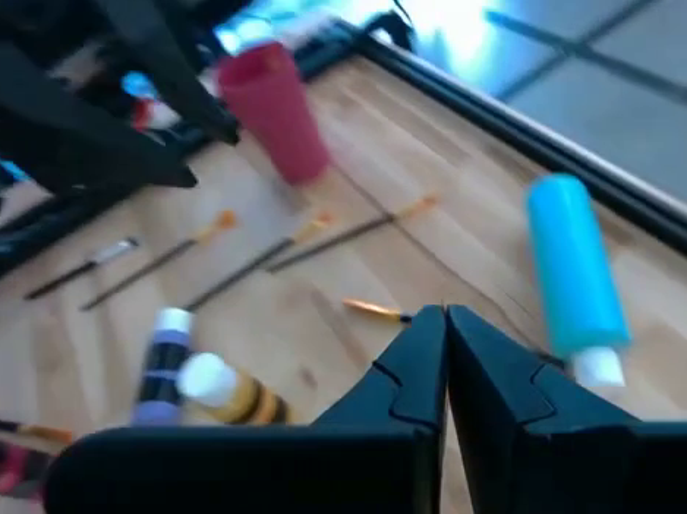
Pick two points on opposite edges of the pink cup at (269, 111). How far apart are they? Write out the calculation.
Actual size ≈ 13.9 cm
Opposite edges: (246, 50), (298, 184)
Size in pixels = √((298 − 246)² + (184 − 50)²) = 144 px
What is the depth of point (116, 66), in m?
0.200
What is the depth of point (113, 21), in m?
0.175
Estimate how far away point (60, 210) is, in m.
0.563
